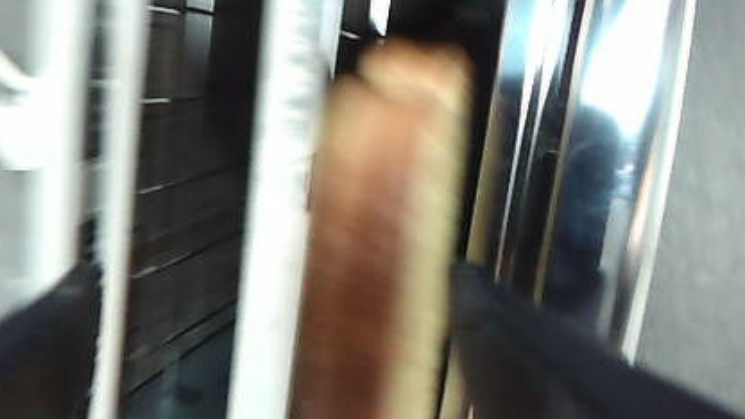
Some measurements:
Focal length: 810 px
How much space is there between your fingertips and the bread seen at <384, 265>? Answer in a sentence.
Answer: From the fingertips, the distance to the bread seen at <384, 265> comes to 5.8 centimetres.
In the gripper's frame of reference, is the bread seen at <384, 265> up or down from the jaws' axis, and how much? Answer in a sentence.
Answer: For the arm to point straight at the bread seen at <384, 265>, its up/down shift in gripper coordinates is 2.4 centimetres down.
